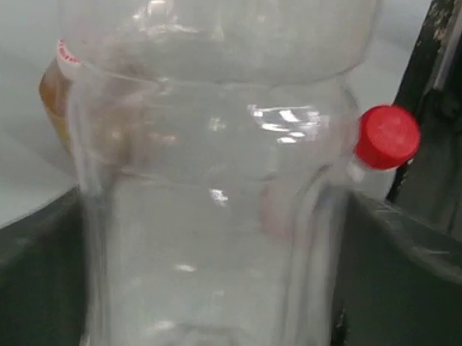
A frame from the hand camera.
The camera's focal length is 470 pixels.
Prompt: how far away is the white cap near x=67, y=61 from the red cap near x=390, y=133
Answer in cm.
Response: 18.7 cm

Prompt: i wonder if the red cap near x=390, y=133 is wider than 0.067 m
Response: Nope

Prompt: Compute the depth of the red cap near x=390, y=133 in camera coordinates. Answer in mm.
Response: 238 mm

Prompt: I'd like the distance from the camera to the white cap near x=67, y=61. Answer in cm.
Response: 27.8 cm

